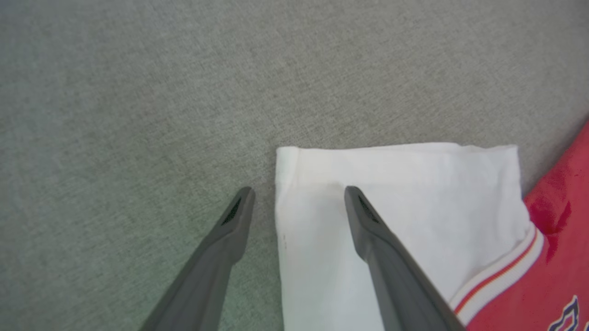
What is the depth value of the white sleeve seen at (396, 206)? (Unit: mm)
113 millimetres
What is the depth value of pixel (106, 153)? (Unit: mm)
103 millimetres
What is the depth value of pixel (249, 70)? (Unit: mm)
124 millimetres
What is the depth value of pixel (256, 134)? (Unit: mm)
115 millimetres
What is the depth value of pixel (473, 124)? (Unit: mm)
140 millimetres
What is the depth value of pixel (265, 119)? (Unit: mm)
117 millimetres
